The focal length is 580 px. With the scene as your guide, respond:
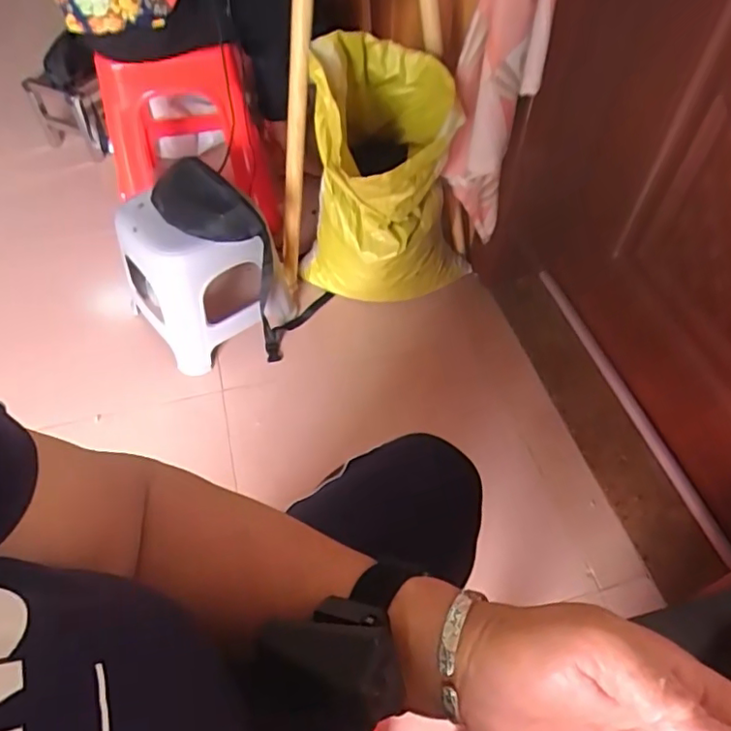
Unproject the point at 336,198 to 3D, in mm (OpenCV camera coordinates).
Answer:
(-60, -343, 1187)

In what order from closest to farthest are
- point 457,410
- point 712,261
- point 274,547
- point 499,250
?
point 274,547 < point 712,261 < point 457,410 < point 499,250

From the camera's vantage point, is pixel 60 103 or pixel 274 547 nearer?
pixel 274 547

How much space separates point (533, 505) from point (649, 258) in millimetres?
540

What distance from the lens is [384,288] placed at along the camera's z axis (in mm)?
1338

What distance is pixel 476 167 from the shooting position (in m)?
1.141

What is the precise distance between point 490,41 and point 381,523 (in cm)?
80.9

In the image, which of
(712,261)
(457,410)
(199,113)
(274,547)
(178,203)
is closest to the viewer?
(274,547)

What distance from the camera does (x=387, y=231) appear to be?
1.218 meters

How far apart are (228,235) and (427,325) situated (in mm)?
522

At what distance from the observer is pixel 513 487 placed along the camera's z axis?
1181 millimetres

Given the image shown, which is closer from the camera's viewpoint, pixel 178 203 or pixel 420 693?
pixel 420 693

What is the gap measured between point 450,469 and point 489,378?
0.662 m

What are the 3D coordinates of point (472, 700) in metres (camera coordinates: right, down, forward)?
(0.046, 0.145, 0.250)

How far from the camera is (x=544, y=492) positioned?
1.167 meters

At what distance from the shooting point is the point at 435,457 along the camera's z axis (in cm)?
58.6

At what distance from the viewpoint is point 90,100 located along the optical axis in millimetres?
1592

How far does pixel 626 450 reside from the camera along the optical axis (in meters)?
1.248

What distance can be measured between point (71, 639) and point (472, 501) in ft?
1.521

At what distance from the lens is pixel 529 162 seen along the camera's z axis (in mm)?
1191

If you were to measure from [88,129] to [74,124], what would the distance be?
4.0 cm

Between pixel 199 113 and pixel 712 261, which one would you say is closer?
pixel 712 261

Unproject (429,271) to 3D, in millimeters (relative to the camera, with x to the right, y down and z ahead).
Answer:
(153, -225, 1383)
